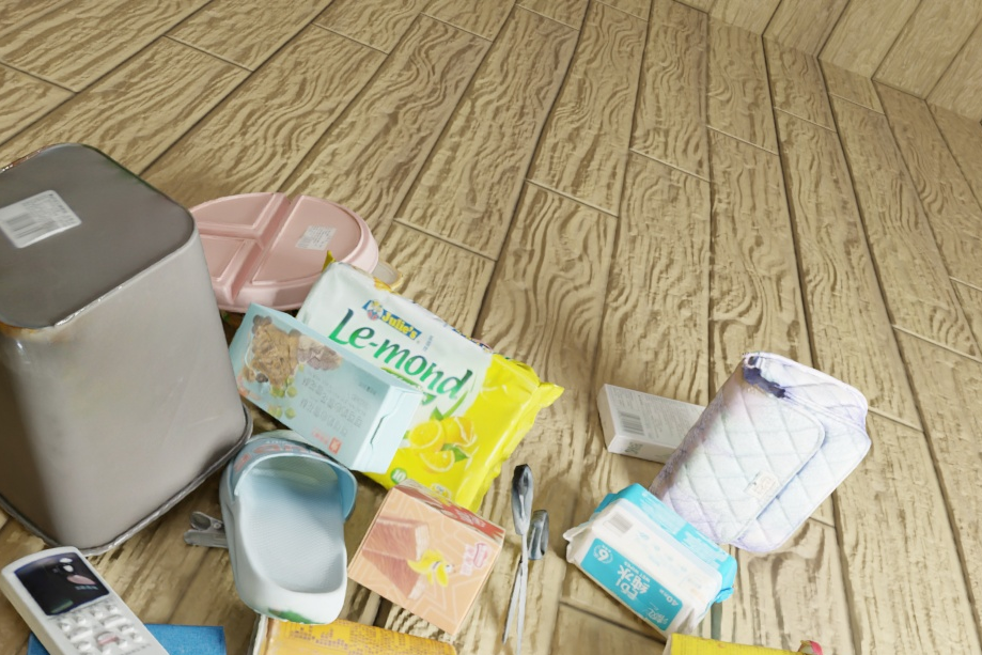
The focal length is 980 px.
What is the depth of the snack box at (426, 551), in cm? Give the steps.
Edge pixels: (369, 524), (484, 585)
True size: about 10.1 cm
Size in the image = sqrt((484 - 369)^2 + (585 - 524)^2) = 130 px
Depth = focal length * true size / size in the image = 980 * 10.1 / 130 = 76.1 cm
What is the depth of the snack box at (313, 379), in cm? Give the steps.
Edge pixels: (231, 342), (402, 441)
True size: about 16.4 cm
Size in the image = sqrt((402 - 231)^2 + (441 - 342)^2) = 198 px
Depth = focal length * true size / size in the image = 980 * 16.4 / 198 = 81.2 cm
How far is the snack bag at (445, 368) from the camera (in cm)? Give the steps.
Edge pixels: (296, 315), (520, 442)
True size: about 23.0 cm
Size in the image = sqrt((520 - 296)^2 + (442 - 315)^2) = 257 px
Depth = focal length * true size / size in the image = 980 * 23.0 / 257 = 87.7 cm
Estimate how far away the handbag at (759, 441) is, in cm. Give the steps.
Edge pixels: (829, 375), (708, 538)
True size: about 18.9 cm
Size in the image = sqrt((829 - 708)^2 + (538 - 375)^2) = 203 px
Depth = focal length * true size / size in the image = 980 * 18.9 / 203 = 91.2 cm
